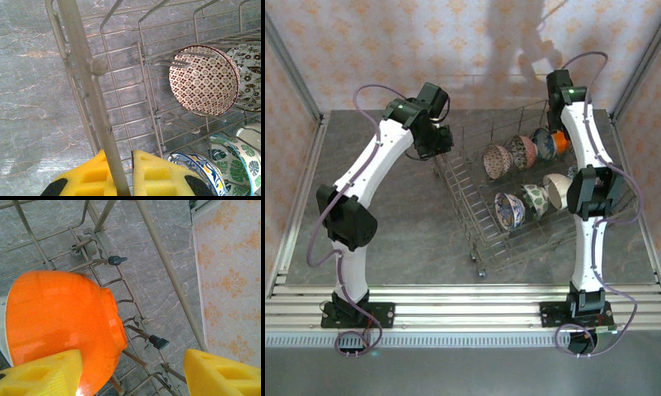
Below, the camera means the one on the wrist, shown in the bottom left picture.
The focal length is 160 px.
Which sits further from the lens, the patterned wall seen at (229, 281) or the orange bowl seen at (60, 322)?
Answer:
The patterned wall lies farther out.
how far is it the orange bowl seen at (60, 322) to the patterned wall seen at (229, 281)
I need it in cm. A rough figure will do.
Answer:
About 36 centimeters, straight-line.
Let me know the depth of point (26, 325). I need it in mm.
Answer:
Point (26, 325) sits about 85 millimeters away.
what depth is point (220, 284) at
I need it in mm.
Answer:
The camera is 359 millimeters from point (220, 284).
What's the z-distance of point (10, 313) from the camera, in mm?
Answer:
It's roughly 85 millimeters from the lens.
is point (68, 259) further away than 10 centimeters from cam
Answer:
Yes
